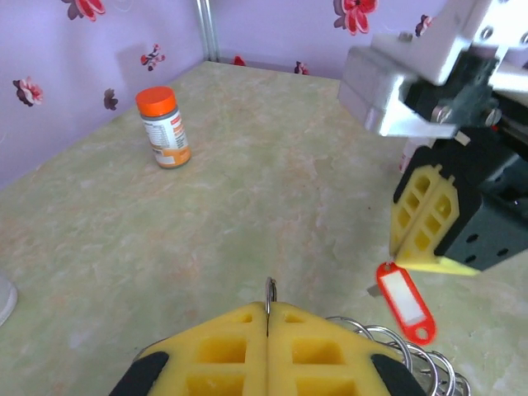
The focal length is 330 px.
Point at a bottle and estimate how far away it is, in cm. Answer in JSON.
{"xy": [157, 102], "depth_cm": 42.1}
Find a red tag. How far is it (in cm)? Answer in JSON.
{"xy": [409, 309], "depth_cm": 18.4}
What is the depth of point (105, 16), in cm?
58.3
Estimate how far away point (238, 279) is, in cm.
34.1
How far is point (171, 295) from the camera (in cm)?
33.2
